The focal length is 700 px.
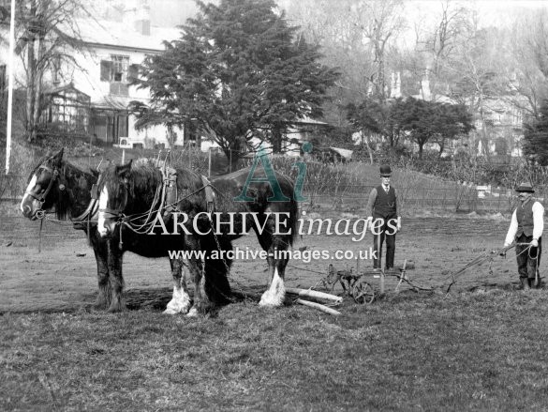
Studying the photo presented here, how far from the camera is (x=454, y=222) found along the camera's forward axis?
24.1 meters

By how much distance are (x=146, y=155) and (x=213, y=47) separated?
5.75 metres

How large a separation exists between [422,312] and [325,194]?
17.0 m

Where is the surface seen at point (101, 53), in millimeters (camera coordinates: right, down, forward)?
(-9291, -8180, 37438)

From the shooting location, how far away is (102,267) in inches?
347

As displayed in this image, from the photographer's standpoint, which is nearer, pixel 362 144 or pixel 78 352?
pixel 78 352

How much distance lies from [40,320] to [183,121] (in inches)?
671

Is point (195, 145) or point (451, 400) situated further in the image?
point (195, 145)

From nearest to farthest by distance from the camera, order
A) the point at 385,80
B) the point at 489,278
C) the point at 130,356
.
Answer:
1. the point at 130,356
2. the point at 489,278
3. the point at 385,80

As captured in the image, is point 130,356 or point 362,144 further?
point 362,144

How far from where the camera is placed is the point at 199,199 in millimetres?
8934

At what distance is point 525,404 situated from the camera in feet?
18.2

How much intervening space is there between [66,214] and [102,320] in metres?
1.84

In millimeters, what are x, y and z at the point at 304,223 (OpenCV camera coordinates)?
(968, 558, 21785)

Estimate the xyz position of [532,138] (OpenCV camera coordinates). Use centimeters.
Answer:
(1331, -347, 3583)

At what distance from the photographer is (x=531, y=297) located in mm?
9989

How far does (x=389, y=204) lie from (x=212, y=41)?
15966mm

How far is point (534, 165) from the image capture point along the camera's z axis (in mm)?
34137

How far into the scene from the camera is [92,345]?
6.96m

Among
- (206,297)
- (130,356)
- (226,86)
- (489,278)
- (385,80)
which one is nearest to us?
(130,356)

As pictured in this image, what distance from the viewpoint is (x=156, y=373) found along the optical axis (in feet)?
20.5

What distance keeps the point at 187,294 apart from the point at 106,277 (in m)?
1.07

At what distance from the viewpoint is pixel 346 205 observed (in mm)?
25869
